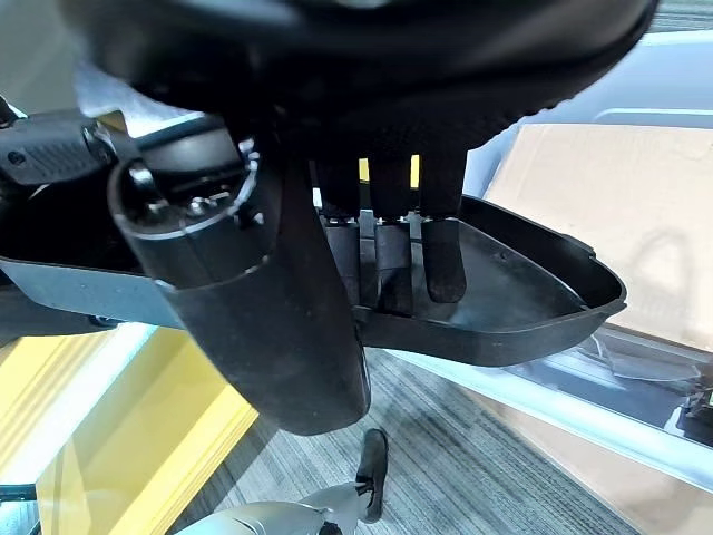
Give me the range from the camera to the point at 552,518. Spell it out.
twenty-two inches
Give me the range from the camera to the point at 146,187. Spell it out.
two inches
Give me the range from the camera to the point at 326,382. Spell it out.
three inches
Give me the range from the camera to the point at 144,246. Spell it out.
two inches
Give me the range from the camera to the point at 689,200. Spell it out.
fourteen inches
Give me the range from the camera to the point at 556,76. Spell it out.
two inches
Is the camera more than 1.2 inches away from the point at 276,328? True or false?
true
